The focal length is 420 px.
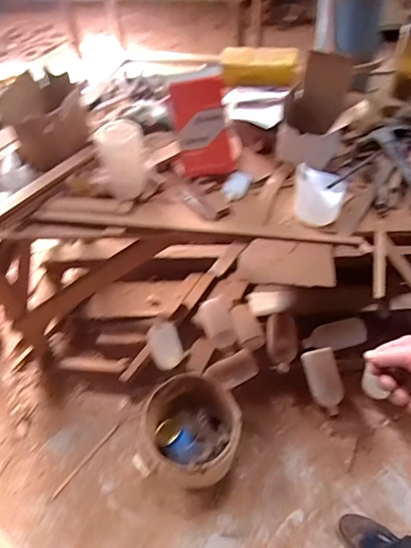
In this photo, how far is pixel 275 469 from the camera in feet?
4.047

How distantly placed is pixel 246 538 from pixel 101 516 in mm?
410

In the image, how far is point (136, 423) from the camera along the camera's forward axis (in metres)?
1.322

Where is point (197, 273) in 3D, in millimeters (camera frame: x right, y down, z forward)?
(-32, -4, 1727)

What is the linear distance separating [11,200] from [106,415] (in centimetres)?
77.6

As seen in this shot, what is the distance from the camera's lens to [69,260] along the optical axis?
5.169 ft

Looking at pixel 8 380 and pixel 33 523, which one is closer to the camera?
pixel 33 523

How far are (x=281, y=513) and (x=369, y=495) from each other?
0.249 metres

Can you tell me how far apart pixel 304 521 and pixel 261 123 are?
1.057 m

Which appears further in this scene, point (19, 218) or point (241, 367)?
point (241, 367)

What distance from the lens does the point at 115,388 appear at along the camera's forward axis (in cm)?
142.4

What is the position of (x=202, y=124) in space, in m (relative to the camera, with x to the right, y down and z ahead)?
(-0.006, -0.324, 0.912)

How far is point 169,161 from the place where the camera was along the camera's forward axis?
1029 millimetres

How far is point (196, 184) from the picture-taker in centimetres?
100.2

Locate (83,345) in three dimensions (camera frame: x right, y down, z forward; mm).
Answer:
(-466, 274, 1606)

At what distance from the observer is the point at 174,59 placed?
8.192 feet

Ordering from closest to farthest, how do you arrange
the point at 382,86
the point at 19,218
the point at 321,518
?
1. the point at 19,218
2. the point at 321,518
3. the point at 382,86

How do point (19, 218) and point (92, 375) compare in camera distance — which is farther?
point (92, 375)

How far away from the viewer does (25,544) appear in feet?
3.801

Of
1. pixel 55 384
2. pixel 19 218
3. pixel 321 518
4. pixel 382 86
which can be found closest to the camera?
pixel 19 218

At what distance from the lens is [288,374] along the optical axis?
1.376m

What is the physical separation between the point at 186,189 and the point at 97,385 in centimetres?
77.9

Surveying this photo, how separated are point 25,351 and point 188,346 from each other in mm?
583
